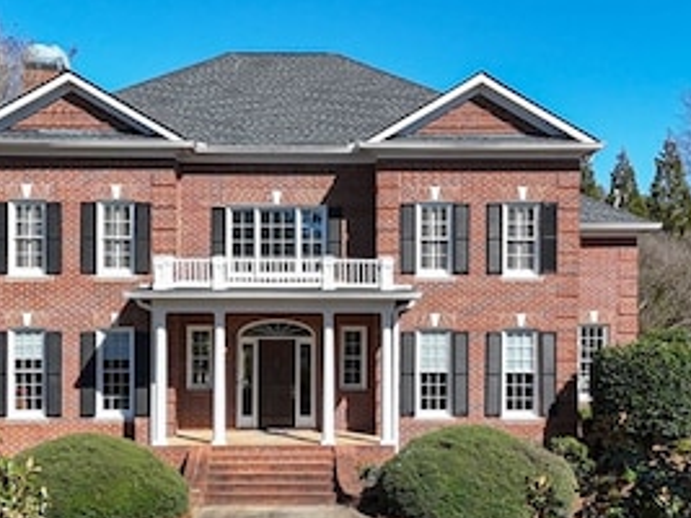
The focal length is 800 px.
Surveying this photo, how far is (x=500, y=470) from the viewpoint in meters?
14.8

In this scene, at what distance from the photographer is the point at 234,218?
787 inches

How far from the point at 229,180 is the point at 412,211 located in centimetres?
462

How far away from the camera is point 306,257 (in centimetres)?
1983

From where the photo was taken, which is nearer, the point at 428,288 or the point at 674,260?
the point at 428,288

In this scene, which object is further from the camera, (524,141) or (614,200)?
(614,200)

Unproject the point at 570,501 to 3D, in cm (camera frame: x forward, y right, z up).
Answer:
(1536, 431, -466)

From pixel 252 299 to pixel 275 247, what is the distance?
2.57 meters

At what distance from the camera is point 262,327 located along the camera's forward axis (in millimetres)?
19974

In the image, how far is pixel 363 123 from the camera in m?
21.3

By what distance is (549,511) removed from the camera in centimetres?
519

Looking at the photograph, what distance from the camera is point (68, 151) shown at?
61.0 feet

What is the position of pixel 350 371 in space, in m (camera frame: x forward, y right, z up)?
(20.17, 0.11, -2.86)

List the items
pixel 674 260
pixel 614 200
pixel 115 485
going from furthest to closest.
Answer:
pixel 614 200 > pixel 674 260 > pixel 115 485

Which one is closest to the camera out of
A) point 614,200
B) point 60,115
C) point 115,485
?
point 115,485

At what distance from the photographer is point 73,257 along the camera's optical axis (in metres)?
18.6

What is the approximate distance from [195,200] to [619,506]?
16238 mm

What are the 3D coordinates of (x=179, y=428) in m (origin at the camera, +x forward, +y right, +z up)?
(19.58, -4.14, -4.22)

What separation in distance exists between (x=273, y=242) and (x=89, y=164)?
477cm

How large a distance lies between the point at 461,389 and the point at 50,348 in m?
9.84

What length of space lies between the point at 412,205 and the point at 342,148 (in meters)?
2.21

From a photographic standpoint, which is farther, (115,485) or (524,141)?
(524,141)

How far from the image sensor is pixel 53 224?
61.1ft
